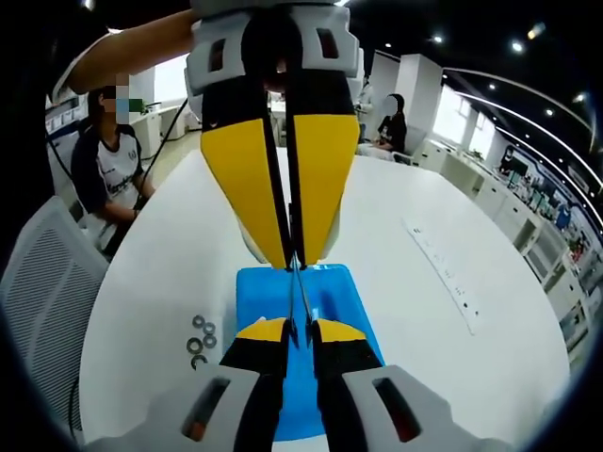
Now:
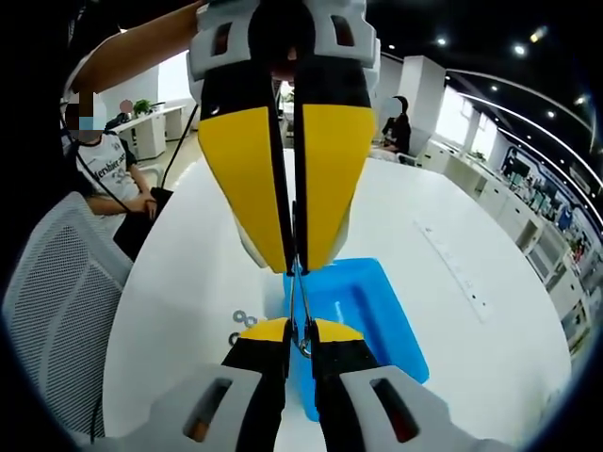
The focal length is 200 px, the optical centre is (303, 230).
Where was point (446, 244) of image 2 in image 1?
[436, 246]
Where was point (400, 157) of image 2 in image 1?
[396, 156]
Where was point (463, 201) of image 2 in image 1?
[458, 200]
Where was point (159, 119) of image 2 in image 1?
[154, 119]
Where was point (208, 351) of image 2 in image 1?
[172, 355]
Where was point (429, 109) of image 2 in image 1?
[425, 108]
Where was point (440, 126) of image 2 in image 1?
[437, 125]
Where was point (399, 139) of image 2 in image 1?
[394, 138]
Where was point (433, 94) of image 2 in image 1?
[430, 93]
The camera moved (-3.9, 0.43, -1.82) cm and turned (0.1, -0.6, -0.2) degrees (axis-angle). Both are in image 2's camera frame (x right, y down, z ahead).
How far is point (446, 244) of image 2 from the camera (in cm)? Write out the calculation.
Match in image 1: (436, 246)
Lens distortion: too large to triangulate
Depth ~ 38.3 cm
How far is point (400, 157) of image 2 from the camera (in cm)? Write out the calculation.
Match in image 1: (396, 156)
Lens distortion: too large to triangulate
Depth ~ 184.1 cm
